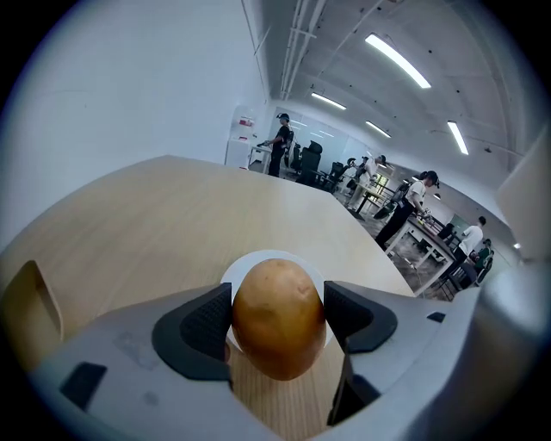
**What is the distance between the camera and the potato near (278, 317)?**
6.2 cm

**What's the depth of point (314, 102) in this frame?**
316.3 cm

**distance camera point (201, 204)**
28.8 cm

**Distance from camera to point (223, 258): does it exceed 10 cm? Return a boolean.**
True

